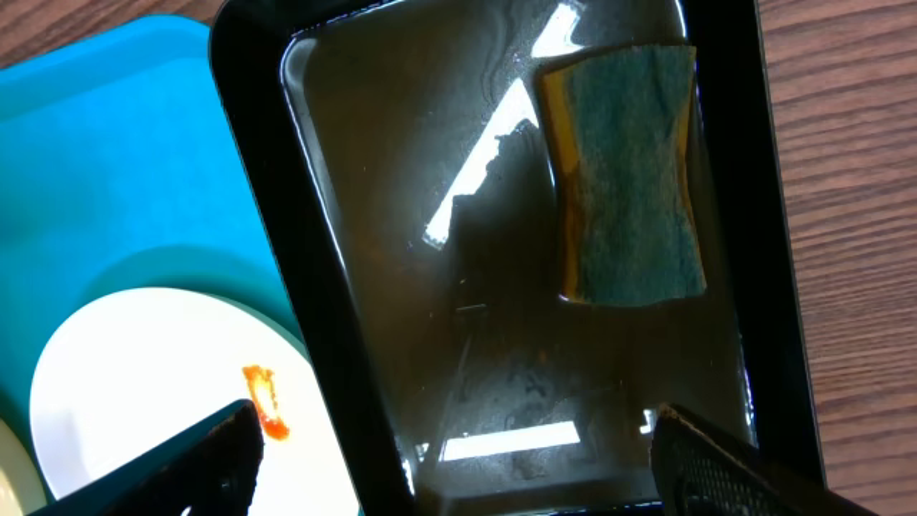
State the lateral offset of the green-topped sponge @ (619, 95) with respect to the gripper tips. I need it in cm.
5.8 cm to the right

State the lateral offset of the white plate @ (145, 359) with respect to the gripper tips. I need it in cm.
17.0 cm to the left

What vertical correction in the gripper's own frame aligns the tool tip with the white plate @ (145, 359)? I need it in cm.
8.5 cm down

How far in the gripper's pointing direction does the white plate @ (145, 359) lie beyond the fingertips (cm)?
Approx. 13.4 cm

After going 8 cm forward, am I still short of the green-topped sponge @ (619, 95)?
Yes

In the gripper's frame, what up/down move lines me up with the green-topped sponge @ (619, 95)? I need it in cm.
5.5 cm up

